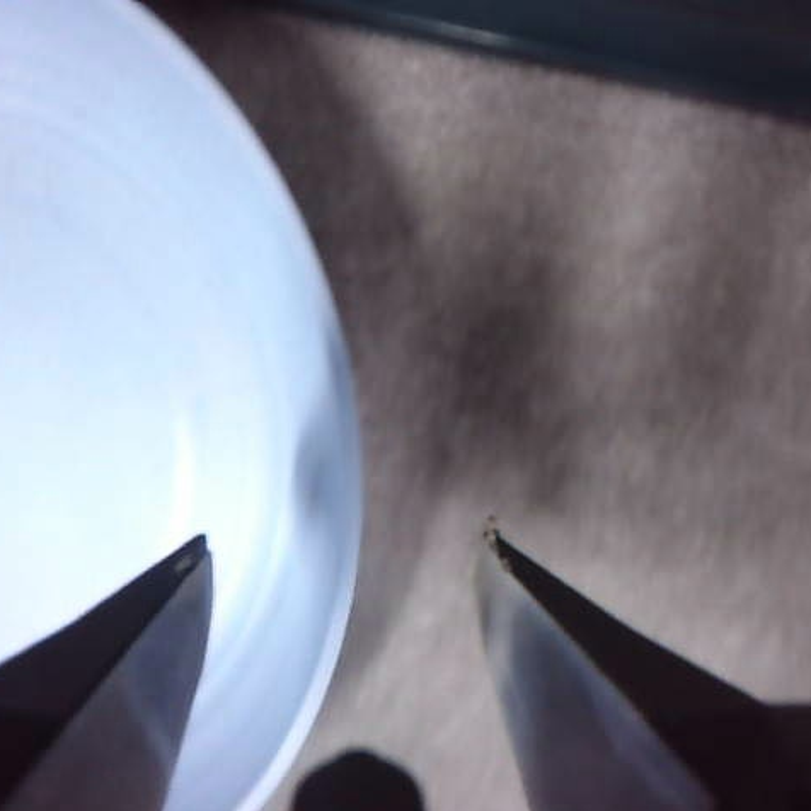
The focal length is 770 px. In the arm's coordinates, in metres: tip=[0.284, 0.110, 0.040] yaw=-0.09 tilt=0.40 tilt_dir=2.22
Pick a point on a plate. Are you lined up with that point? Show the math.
Plate: at (69, 358)
Going straight down, the gripper lands at: (364, 576)
Error right in the image ~ -0.071 m
Error up in the image ~ 0.036 m
Image right, in the arm's axes = (cos(yaw), sin(yaw)) = (cos(-0.09), sin(-0.09)) = (0.996, -0.090)
Image up, in the arm's axes = (-sin(yaw), cos(yaw)) = (0.090, 0.996)
Move = error right * image right + error up * image up = -0.071 * (0.996, -0.090) + 0.036 * (0.090, 0.996) = (-0.067, 0.042) m
Goal = tip + move = (0.284, 0.110) + (-0.067, 0.042) = (0.217, 0.152) m
Length of the move = sqrt((-0.067)**2 + 0.042**2) = 0.079 m
Lined up (within 0.02 m)? 0.079 >= 0.02, so no
